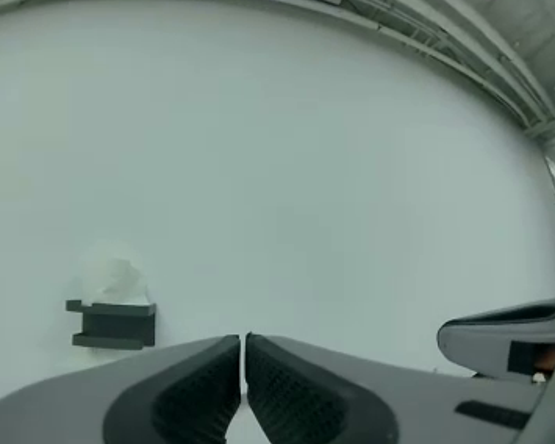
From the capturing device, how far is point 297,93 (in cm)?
81.9

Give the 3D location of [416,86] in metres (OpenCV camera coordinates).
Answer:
(0.838, -0.784, 1.209)

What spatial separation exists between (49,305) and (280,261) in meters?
0.57

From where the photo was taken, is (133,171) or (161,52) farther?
(161,52)

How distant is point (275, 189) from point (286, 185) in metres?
0.04

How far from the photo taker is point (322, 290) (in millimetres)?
612

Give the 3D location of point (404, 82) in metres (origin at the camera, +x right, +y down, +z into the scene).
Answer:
(0.731, -0.776, 1.164)

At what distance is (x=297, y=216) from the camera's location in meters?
0.65

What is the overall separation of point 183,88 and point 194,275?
59.2cm

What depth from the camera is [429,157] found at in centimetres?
98.6

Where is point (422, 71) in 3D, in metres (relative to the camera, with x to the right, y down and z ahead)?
(1.019, -1.013, 1.357)

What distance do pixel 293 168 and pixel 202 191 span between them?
28.0cm

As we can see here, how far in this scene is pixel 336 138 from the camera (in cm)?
80.5

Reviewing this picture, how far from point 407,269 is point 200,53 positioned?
105.0 centimetres

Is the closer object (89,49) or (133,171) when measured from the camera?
(133,171)

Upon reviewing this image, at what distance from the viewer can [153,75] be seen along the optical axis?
64.3 centimetres

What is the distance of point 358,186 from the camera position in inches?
30.18

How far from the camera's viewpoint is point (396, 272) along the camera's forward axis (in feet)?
2.35

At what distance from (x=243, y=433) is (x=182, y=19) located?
4.808ft

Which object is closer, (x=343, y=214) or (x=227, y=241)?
(x=227, y=241)

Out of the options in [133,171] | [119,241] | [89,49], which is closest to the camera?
[119,241]

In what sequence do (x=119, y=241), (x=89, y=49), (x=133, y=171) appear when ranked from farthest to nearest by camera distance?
(x=89, y=49)
(x=133, y=171)
(x=119, y=241)

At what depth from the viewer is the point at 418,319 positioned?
0.69 metres
